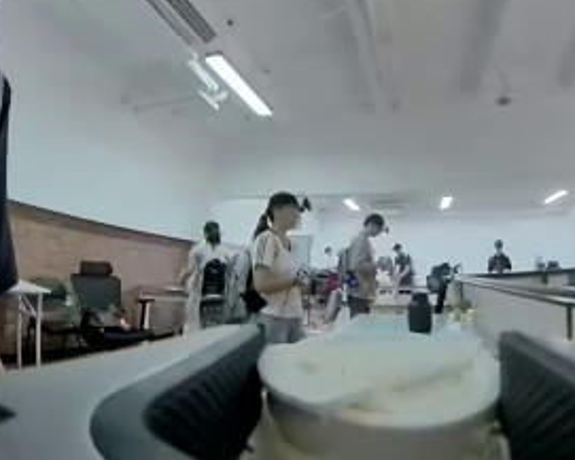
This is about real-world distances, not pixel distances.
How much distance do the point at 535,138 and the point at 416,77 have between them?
5.891 ft

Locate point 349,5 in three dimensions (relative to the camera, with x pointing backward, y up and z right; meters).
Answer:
(-2.367, 1.967, 0.448)

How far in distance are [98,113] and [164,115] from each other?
1021 millimetres

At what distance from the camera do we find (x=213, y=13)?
2706 millimetres

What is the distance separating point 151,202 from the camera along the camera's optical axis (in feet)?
14.035

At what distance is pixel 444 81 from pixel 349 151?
1627mm

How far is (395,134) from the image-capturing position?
402.1cm

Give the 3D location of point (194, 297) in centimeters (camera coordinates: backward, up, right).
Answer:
(-334.2, -68.2, -94.1)

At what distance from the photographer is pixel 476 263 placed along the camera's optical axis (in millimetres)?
4282

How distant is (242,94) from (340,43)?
1197 millimetres

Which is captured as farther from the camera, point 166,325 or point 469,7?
point 166,325

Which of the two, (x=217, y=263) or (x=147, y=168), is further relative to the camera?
(x=147, y=168)

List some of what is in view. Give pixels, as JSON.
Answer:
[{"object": "lid", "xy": [382, 403]}]

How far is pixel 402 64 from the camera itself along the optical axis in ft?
10.805

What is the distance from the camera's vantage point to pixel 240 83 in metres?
3.080

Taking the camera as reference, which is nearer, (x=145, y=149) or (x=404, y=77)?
(x=404, y=77)

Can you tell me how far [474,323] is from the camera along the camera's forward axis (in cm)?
115.9

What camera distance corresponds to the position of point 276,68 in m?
3.656
